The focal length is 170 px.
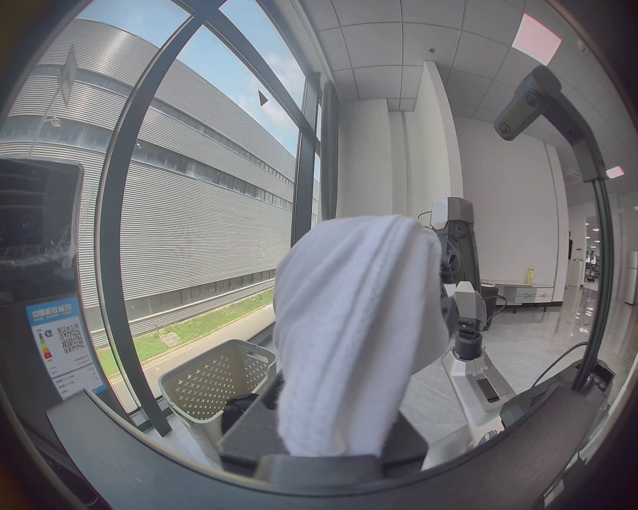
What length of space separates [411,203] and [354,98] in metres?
1.600

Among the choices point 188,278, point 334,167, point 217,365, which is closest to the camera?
point 217,365

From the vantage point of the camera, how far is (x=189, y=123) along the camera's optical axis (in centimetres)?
55.1

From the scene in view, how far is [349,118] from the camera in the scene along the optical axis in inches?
73.84

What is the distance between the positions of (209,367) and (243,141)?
1146 mm

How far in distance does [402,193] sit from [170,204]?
2231mm

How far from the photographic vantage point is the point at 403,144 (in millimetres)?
1887

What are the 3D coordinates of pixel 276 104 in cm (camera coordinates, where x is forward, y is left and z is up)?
(100.8, 31.9, 113.2)

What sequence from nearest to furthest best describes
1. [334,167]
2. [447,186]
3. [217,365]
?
[217,365] → [447,186] → [334,167]

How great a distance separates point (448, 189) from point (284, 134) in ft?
4.584

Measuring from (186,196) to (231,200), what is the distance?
26.9cm

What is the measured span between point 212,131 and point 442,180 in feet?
5.736

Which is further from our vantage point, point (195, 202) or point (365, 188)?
point (365, 188)

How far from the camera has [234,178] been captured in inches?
34.56

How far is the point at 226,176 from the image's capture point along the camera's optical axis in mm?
829

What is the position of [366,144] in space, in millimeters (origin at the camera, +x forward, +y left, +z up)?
(1855, -574, 1367)

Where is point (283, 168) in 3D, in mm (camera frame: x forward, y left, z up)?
(1259, 283, 694)

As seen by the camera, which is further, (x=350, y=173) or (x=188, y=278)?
(x=350, y=173)

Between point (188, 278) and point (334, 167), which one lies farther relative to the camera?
point (334, 167)

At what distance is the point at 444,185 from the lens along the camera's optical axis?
4.125 ft

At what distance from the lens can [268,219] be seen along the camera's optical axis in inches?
48.24

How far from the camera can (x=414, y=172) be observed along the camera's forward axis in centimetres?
187.2

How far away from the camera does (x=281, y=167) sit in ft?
4.052
